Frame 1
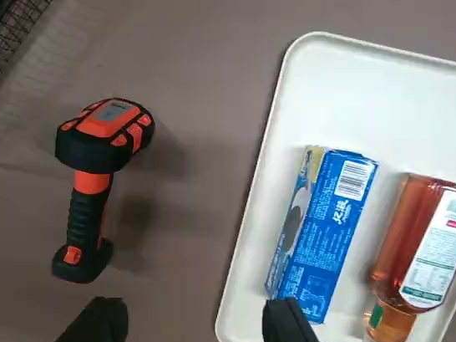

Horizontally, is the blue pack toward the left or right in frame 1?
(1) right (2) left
1
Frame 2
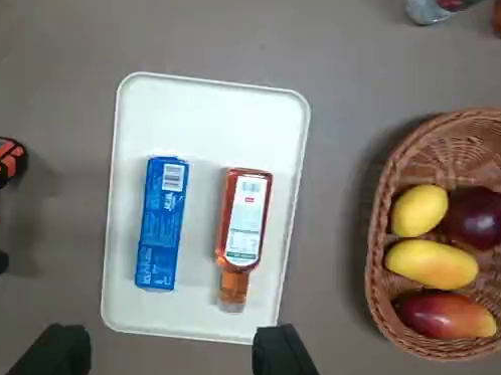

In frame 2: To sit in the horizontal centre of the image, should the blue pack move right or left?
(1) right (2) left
1
